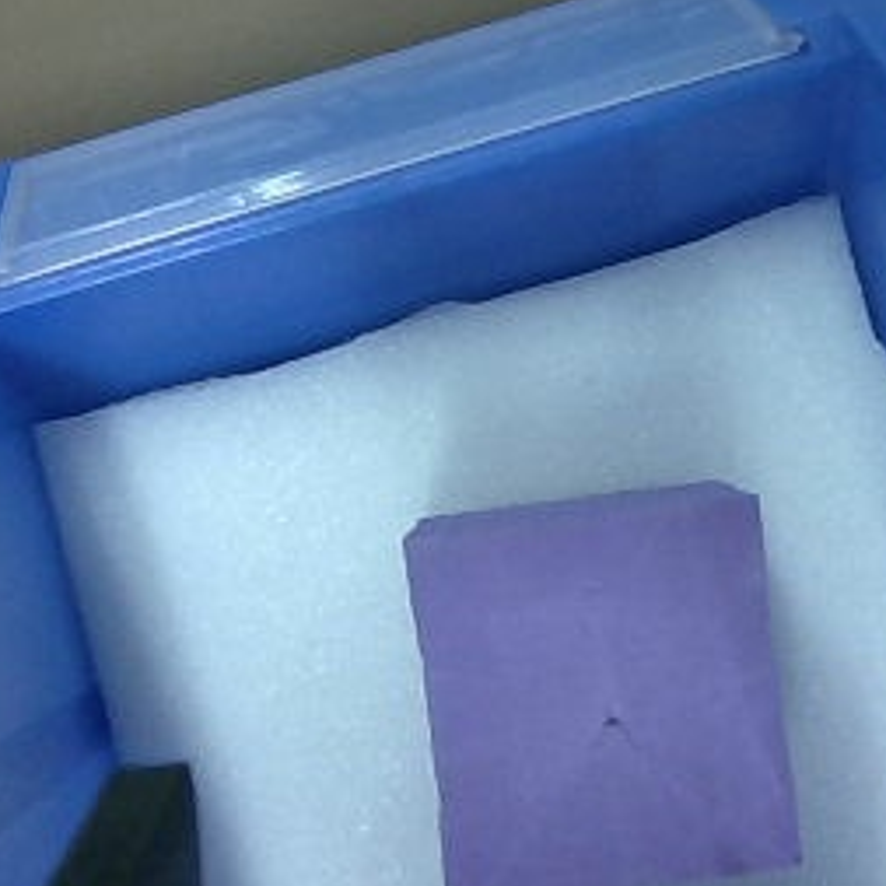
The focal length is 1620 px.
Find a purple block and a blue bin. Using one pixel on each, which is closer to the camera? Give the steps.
Purple block: at (597, 632), depth: about 25.9 cm
Blue bin: at (246, 232), depth: about 29.3 cm
Comparison: 25.9 < 29.3
Answer: purple block
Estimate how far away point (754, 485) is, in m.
0.325
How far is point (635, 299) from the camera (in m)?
0.329
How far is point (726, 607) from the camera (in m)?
0.260
